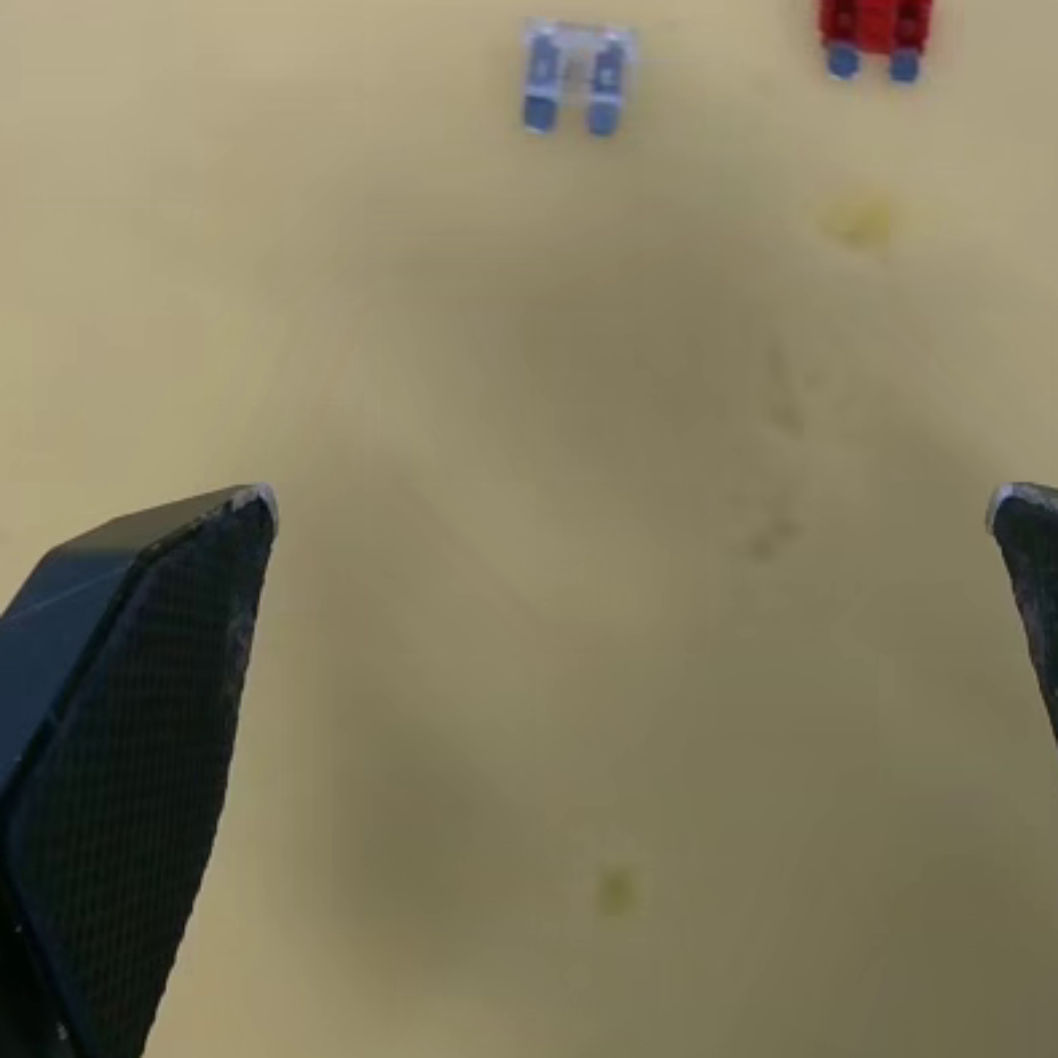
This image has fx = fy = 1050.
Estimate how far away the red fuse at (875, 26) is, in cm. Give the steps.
Physical size ≈ 1.8 cm
Opposite edges: (817, 20), (932, 32)
Apparent size = √((932 - 817)² + (32 - 20)²) = 116 px
Distance = focal length · physical size / apparent size = 1050 · 1.8 / 116 = 16.3 cm
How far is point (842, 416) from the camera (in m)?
0.145
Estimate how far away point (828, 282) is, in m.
0.155
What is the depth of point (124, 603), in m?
0.070
